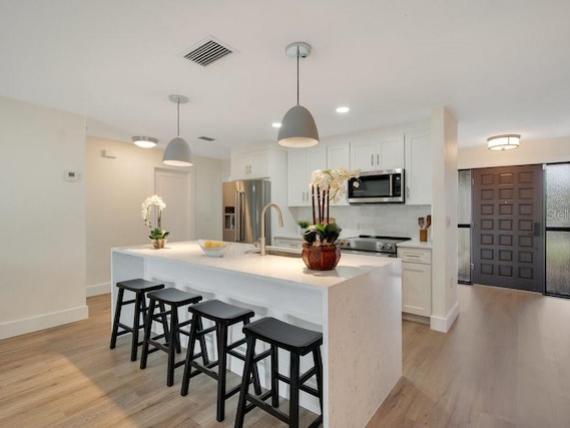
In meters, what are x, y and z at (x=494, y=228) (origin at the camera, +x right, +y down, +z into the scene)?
(3.48, 0.23, 5.17)

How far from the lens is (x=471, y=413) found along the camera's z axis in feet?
6.55

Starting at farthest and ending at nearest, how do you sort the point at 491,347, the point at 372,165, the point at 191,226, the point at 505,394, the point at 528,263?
the point at 191,226 > the point at 528,263 > the point at 372,165 > the point at 491,347 > the point at 505,394

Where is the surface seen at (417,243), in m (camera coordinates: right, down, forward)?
(1.61, 0.35, 3.79)

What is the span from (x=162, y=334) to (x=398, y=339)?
7.06 feet

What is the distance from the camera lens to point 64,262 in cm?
356

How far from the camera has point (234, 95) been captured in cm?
300

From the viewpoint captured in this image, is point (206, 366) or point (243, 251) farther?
point (243, 251)

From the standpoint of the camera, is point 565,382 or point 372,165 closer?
point 565,382

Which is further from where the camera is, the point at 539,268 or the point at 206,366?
the point at 539,268

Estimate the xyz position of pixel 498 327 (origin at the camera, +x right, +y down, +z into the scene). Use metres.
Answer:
(2.38, 1.26, 3.46)

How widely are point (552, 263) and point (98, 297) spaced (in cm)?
694

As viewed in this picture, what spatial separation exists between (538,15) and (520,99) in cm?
153

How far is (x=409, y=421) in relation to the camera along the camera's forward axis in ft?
6.28

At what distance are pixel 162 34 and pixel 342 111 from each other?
200 cm

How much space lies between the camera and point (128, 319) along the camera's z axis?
11.1 feet

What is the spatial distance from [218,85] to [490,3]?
6.60 ft

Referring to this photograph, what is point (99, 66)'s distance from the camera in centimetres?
242

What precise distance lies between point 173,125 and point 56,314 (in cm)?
258

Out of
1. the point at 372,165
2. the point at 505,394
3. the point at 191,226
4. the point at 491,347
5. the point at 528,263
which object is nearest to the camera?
the point at 505,394

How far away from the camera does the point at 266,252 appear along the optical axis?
277 centimetres

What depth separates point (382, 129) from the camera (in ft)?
13.3

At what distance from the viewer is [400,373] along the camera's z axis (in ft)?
7.88
